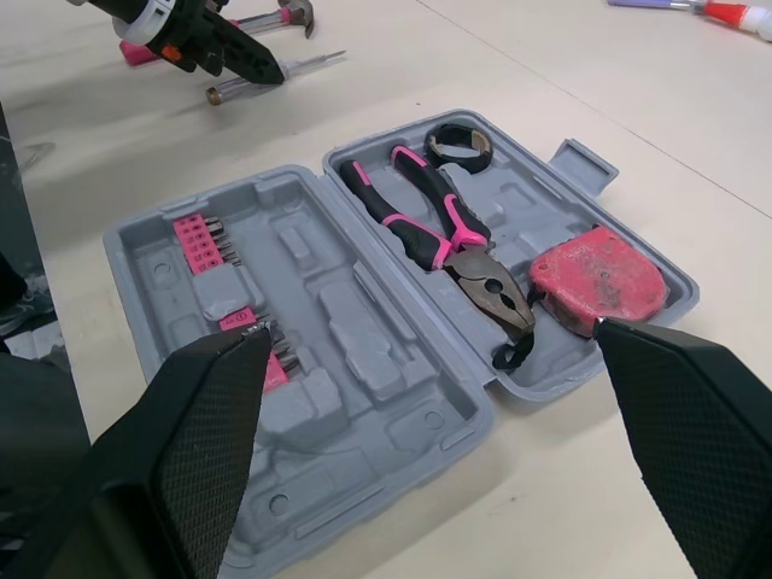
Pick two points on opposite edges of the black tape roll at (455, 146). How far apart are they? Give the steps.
True span ≈ 4.3 cm
Edges: (426, 142), (491, 153)
Apparent span = √((491 − 426)² + (153 − 142)²) = 66 px
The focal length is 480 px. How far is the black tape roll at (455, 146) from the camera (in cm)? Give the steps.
Distance = focal length × true span ÷ apparent span = 480 × 4.3 ÷ 66 = 31.3 cm
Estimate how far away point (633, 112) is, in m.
0.38
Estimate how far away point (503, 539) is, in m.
0.17
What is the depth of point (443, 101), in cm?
37.9
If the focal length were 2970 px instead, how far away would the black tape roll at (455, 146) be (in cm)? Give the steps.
Distance = focal length × true span ÷ apparent span = 2970 × 4.3 ÷ 66 = 193.5 cm
